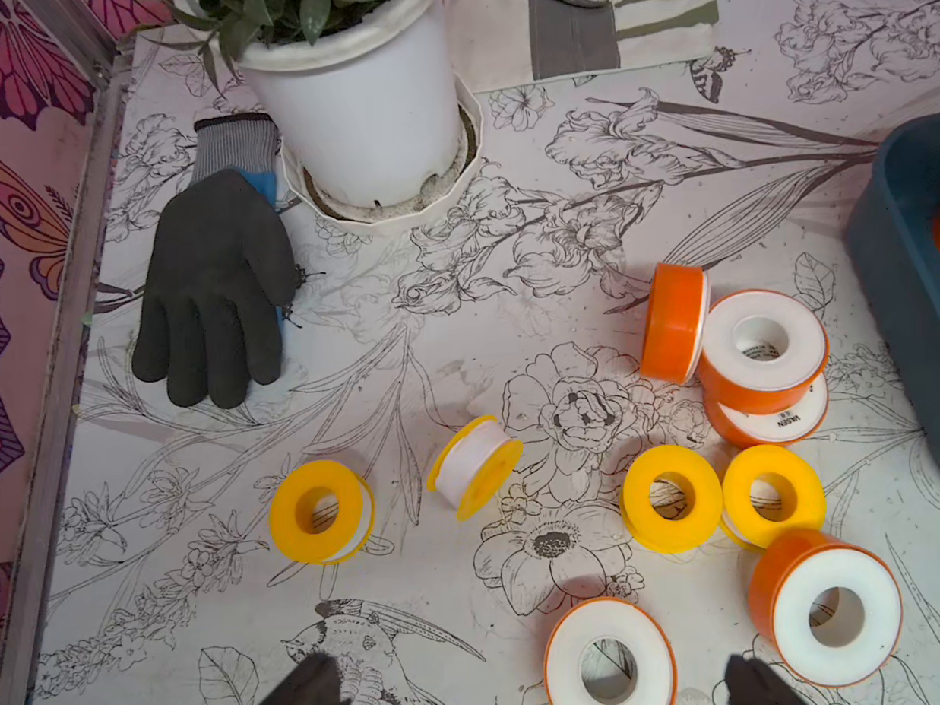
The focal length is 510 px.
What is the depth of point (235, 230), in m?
0.384
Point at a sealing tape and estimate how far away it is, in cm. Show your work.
Location: (837, 646)
Edges: (797, 674), (851, 545)
Span in the image = √((851 − 797)² + (674 − 545)²) = 140 px
True span ≈ 6.9 cm
Distance from the camera = focal length × true span ÷ span in the image = 510 × 6.9 ÷ 140 = 25.1 cm
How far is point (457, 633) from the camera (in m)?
0.309
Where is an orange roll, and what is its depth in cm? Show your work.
Location: (679, 284)
Edges: (646, 319), (702, 328)
Span in the image = √((702 − 646)² + (328 − 319)²) = 57 px
True span ≈ 3.4 cm
Distance from the camera = focal length × true span ÷ span in the image = 510 × 3.4 ÷ 57 = 30.4 cm
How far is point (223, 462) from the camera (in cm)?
35.3
